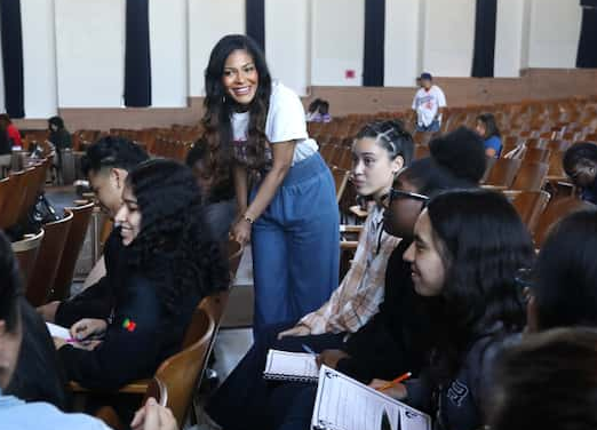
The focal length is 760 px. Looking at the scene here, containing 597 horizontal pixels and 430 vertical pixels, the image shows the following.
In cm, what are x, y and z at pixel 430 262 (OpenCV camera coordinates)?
(28, 10, 166)

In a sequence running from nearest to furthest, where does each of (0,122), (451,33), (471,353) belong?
(471,353), (0,122), (451,33)

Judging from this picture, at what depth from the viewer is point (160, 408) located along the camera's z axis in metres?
1.22

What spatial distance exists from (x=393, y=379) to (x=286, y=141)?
3.63 ft

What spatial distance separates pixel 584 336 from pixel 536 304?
1.83 ft

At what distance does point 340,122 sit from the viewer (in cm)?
1161

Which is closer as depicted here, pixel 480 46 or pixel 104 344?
pixel 104 344

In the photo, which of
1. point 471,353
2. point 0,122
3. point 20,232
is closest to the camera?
point 471,353

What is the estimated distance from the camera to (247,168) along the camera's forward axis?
9.78 ft

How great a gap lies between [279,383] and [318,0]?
13388mm

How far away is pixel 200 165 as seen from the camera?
3442 mm

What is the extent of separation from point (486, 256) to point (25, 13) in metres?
11.9

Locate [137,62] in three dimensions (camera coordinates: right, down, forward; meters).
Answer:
(-2.76, -2.62, 12.96)

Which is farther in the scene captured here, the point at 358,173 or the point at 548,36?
the point at 548,36

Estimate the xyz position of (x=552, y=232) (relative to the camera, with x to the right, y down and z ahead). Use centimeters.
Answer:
(41, 3, 125)

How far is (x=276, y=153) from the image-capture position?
288cm

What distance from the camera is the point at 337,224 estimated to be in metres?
3.04

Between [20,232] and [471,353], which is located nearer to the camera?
[471,353]

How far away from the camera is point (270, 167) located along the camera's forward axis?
295 cm

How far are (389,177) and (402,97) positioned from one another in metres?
13.2

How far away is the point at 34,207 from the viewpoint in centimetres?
524

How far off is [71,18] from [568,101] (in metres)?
9.42

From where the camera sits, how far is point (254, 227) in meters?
2.99
